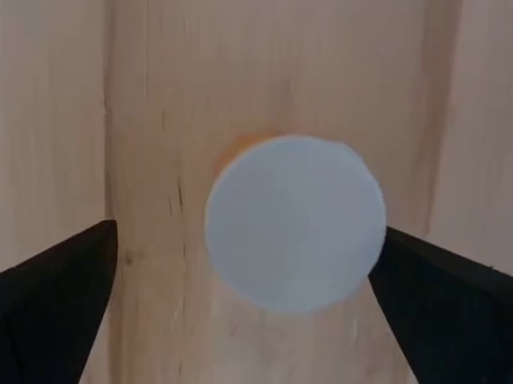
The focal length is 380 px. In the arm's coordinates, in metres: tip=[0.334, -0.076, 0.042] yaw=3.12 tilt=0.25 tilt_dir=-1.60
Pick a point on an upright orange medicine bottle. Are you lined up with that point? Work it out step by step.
Upright orange medicine bottle: at (296, 223)
Going straight down, the gripper lands at: (248, 243)
Offset right in the image ≈ 0.011 m
Offset up in the image ≈ 0.009 m
Image right, in the arm's axes = (cos(yaw), sin(yaw)) = (cos(3.12), sin(3.12)) = (-1.000, 0.022)
Image up, in the arm's axes = (-sin(yaw), cos(yaw)) = (-0.022, -1.000)
Move = offset right × image right + offset up × image up = 0.011 × (-1.000, 0.022) + 0.009 × (-0.022, -1.000) = (-0.011, -0.009) m
New position = tip + move = (0.334, -0.076) + (-0.011, -0.009) = (0.323, -0.085) m
Length of the move = √((-0.011)² + (-0.009)²) = 0.014 m
Lined up (within 0.02 m)? 0.014 < 0.02, so yes
